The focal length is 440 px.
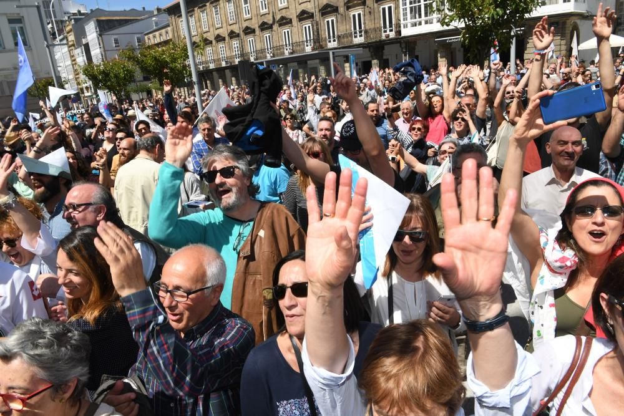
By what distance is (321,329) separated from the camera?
4.54ft

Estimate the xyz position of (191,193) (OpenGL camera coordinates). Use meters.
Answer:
(-1.24, 0.15, -4.48)

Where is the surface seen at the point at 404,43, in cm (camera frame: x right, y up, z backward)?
(726, 1285, -3406)

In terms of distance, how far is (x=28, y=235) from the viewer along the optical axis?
300 cm

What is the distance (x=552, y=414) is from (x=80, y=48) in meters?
87.9

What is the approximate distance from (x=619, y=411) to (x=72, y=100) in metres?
47.1

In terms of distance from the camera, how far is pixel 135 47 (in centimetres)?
6869

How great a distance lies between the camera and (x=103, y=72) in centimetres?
2756

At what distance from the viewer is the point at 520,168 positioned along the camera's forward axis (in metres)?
2.28

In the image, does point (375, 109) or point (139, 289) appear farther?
point (375, 109)

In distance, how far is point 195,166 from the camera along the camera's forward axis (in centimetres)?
546

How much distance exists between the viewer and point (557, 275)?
219 cm

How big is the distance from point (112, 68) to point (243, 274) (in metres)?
29.6

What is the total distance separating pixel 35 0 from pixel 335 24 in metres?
36.4

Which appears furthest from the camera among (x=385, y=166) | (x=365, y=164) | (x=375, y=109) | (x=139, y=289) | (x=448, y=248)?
(x=375, y=109)

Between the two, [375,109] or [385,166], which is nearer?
[385,166]

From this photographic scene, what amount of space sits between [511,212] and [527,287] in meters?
1.51

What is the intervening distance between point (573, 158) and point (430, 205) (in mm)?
1511

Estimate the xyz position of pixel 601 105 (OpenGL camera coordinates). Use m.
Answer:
(1.65, 0.59, -2.48)

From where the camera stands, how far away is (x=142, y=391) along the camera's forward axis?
1902 millimetres

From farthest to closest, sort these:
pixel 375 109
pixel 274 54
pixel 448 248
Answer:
pixel 274 54 > pixel 375 109 > pixel 448 248

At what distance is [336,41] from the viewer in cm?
3794

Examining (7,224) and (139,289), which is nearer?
(139,289)
